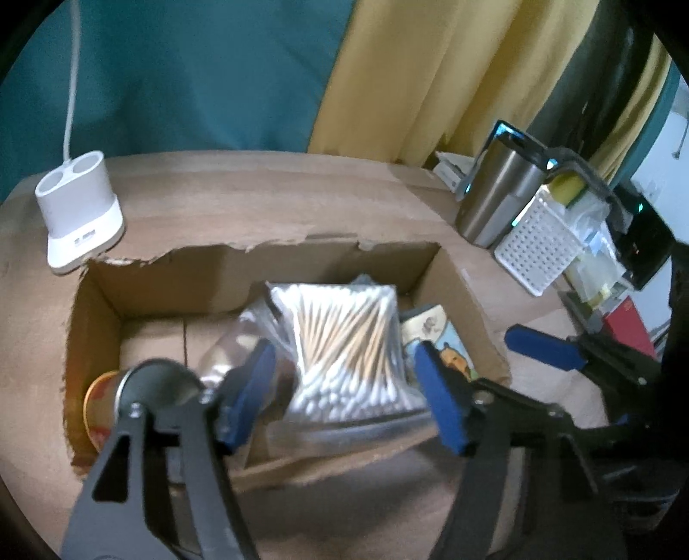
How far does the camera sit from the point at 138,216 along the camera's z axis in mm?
221

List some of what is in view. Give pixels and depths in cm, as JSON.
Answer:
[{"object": "torn cardboard box", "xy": [301, 262], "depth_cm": 16.9}, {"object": "tin can", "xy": [150, 387], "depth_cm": 7.8}, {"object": "white perforated basket", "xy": [543, 245], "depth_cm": 27.5}, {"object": "steel tumbler", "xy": [495, 193], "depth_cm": 28.7}]

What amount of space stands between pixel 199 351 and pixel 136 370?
0.090 meters

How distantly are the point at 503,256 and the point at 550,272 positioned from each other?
0.077 m

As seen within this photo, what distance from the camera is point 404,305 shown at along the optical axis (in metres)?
0.236

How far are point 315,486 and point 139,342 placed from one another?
158mm

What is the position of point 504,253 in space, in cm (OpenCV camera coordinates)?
(22.9, -3.6, 32.8)

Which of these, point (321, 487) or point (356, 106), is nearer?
point (321, 487)

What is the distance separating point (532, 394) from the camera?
0.220 meters

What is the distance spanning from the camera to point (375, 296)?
14.7 cm

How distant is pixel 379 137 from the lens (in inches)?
15.53

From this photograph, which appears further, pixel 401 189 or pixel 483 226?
pixel 401 189

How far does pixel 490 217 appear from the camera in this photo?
0.310m

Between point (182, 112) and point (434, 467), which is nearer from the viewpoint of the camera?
point (434, 467)

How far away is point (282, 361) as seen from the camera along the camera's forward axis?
14.4 centimetres

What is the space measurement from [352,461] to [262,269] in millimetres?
120

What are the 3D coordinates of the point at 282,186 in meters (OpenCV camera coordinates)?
(-0.078, -0.119, 0.318)

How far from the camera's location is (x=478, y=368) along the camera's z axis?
0.165 metres
